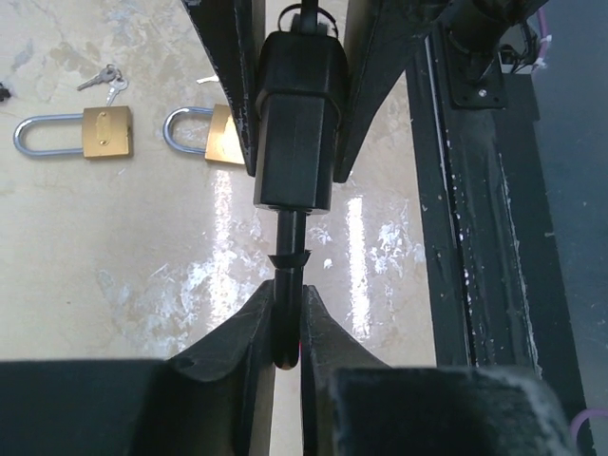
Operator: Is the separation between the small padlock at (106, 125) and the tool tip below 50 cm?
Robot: yes
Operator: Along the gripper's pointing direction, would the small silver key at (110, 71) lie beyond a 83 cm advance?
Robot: no
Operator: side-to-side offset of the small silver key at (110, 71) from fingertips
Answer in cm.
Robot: left 21.5 cm
